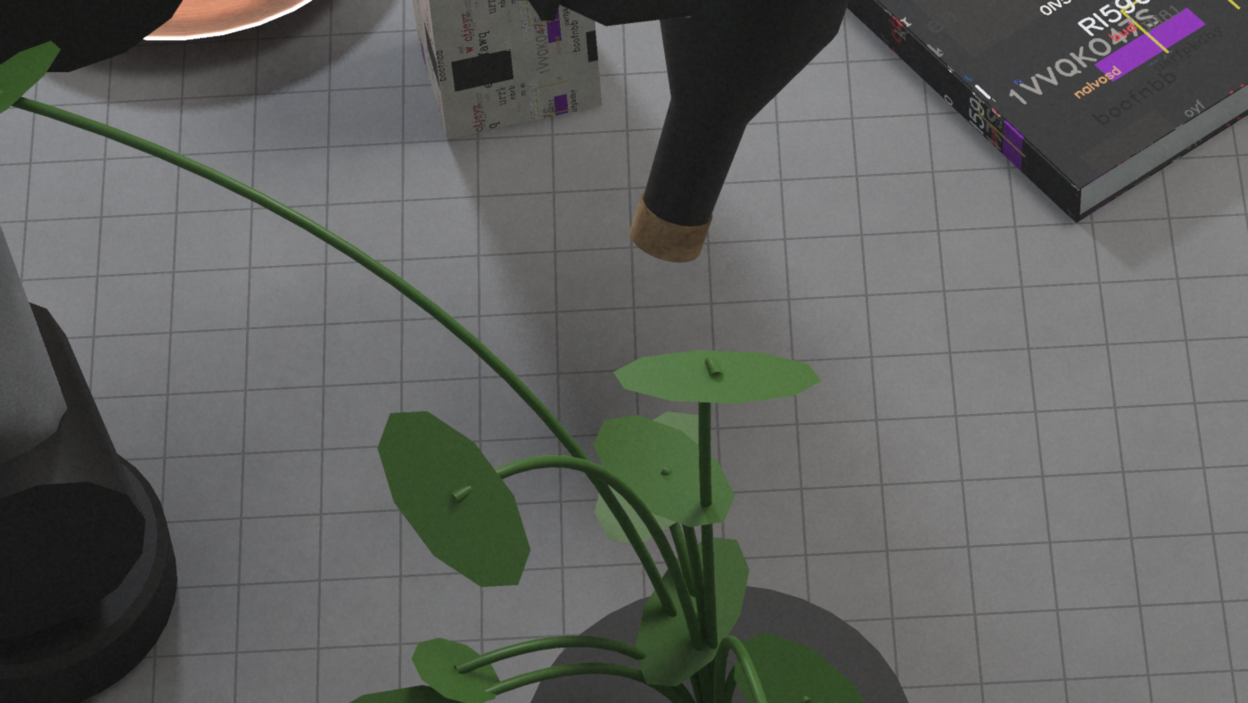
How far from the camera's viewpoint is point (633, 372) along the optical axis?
1.28 meters

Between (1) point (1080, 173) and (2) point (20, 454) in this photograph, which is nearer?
(2) point (20, 454)

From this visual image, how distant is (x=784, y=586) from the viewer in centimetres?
171.9

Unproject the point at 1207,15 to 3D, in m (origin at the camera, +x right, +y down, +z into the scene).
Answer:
(0.262, -0.150, 1.866)

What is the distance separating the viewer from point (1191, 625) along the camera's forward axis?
1.70m

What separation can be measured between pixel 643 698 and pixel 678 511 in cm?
16.9

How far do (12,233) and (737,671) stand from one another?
586mm

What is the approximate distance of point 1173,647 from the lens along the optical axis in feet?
5.55

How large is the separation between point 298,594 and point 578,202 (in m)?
0.24

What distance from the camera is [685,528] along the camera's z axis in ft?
4.63

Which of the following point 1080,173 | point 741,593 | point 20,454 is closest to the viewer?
point 741,593

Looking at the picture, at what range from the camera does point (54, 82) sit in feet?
6.26

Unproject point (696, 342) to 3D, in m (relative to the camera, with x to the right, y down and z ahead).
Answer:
(0.031, -0.004, 1.798)

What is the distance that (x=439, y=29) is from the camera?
1817mm

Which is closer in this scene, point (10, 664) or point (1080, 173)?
point (10, 664)

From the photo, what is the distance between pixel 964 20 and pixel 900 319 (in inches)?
6.15

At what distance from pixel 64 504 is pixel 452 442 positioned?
365 millimetres

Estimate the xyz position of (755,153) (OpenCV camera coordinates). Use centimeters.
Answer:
(5.9, -8.8, 186.1)

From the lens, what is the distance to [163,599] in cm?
170.7

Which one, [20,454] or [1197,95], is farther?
[1197,95]

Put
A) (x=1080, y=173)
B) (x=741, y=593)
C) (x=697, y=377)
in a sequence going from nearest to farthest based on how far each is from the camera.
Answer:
(x=697, y=377) → (x=741, y=593) → (x=1080, y=173)

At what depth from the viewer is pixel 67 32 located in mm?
1456

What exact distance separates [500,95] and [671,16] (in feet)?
1.12
